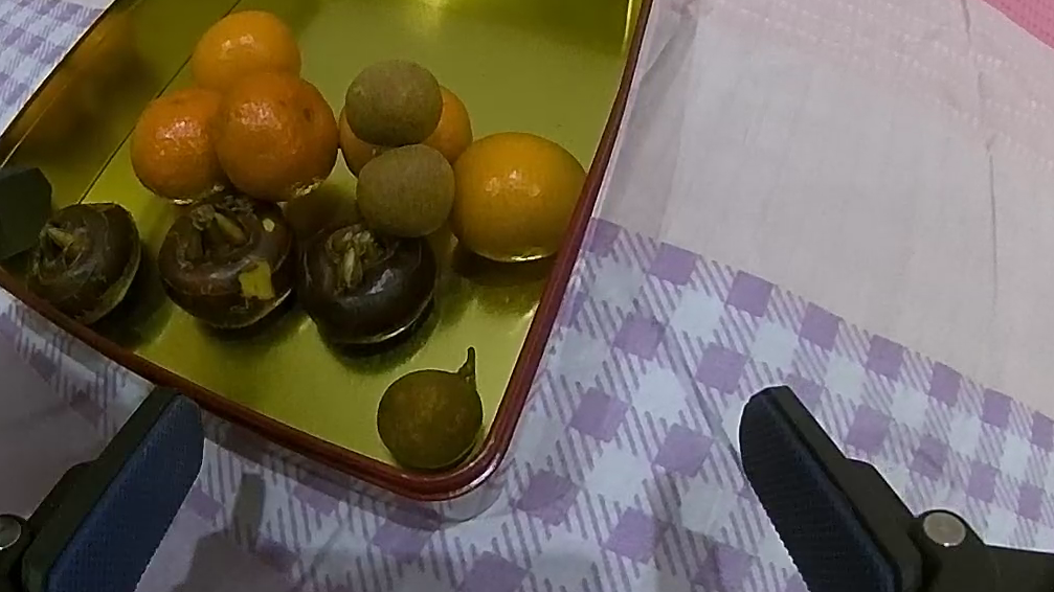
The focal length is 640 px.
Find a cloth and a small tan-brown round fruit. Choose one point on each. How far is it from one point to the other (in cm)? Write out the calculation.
Cloth: at (915, 179), depth ≈ 20.4 cm
Small tan-brown round fruit: at (391, 104), depth ≈ 16.1 cm
Difference in the image plane ≈ 19.1 cm
Depth difference = 20.4 - 16.1 = 4.3 cm
Straight-line distance = sqrt(difference in the image plane^2 + depth difference^2) = sqrt(19.1^2 + 4.3^2) = 19.6 cm
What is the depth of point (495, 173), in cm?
16.8
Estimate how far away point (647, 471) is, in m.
0.16
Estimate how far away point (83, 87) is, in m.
0.19
